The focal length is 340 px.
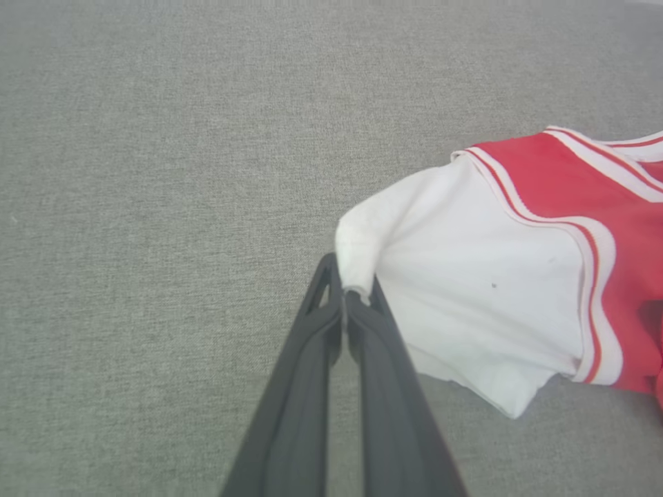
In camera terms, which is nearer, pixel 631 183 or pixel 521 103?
pixel 631 183

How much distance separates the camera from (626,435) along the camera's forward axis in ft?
0.541

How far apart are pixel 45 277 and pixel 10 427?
0.070 m

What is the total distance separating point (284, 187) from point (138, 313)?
0.100 meters

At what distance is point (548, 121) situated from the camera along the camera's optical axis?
229mm

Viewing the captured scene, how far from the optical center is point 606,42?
10.94 inches

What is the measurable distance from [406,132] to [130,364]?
0.203 metres

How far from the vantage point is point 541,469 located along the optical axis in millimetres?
160

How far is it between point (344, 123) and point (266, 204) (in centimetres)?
7.7

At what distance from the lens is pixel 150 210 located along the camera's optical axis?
7.71 inches

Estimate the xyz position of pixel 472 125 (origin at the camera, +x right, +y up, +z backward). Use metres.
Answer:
(0.097, 0.085, -0.225)

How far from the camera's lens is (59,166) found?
0.207 metres

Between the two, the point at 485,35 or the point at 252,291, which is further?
the point at 485,35

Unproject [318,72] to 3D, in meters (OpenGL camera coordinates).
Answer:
(-0.009, 0.129, -0.243)

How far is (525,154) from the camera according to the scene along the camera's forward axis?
0.658 ft

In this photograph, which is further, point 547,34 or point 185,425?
point 547,34

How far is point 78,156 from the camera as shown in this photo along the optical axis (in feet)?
0.689
